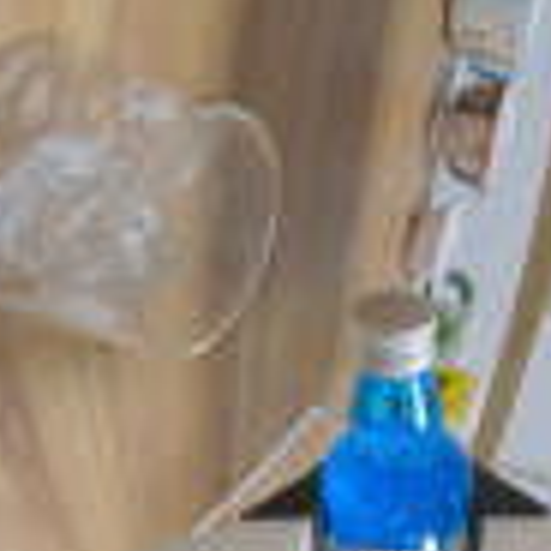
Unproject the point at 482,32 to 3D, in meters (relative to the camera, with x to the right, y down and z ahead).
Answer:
(0.210, -0.256, 0.477)

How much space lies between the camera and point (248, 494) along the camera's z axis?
394mm

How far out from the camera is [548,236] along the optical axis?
148mm

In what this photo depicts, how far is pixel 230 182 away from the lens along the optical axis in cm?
15.3

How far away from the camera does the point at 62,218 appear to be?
4.33 inches

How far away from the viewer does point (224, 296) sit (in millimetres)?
153

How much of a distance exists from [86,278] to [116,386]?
130 mm

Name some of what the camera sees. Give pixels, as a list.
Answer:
- clear glass (104, 194)

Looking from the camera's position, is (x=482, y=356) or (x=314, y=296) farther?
(x=482, y=356)

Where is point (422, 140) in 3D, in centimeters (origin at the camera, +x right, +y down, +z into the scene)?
(16.1, -15.0, 55.4)

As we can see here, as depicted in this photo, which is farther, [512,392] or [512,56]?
[512,56]

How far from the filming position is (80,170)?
0.107 meters

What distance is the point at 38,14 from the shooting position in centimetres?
13.9

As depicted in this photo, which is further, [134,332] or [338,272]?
[338,272]

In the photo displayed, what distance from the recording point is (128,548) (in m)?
0.263

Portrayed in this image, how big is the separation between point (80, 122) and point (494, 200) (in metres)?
1.986

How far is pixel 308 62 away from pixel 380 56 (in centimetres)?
12.0

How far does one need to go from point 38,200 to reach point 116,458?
16.8 cm
